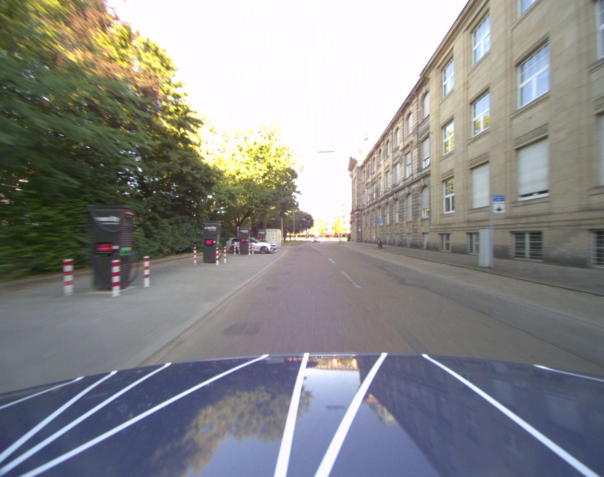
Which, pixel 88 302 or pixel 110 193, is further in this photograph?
pixel 110 193

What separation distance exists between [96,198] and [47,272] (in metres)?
3.13

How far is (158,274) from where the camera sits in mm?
10004

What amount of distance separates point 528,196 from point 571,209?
2.38 meters

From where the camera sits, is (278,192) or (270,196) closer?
(270,196)

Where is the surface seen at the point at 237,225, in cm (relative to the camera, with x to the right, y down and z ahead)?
(-858, -171, 3093)

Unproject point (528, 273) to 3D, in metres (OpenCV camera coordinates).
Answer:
(8.82, 1.38, 8.76)

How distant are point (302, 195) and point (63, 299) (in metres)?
26.7

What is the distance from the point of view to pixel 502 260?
469 inches

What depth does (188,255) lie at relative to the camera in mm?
17177

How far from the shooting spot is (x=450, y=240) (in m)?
16.7

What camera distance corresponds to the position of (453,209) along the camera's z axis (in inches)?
729

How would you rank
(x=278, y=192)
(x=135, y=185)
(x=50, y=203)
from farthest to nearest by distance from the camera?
(x=278, y=192) > (x=135, y=185) > (x=50, y=203)

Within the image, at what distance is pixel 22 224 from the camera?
7280mm

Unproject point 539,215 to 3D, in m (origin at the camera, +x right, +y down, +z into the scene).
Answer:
(10.70, -1.02, 10.10)

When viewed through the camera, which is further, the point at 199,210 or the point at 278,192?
the point at 278,192

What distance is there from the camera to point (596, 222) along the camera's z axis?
7924 millimetres

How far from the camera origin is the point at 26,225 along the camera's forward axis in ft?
24.0

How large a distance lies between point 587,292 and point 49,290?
15.3 metres

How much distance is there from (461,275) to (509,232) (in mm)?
4655

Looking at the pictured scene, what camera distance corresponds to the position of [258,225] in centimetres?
4340

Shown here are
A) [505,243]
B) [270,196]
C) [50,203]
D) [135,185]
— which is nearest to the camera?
[50,203]

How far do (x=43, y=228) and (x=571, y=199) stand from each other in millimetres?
18766
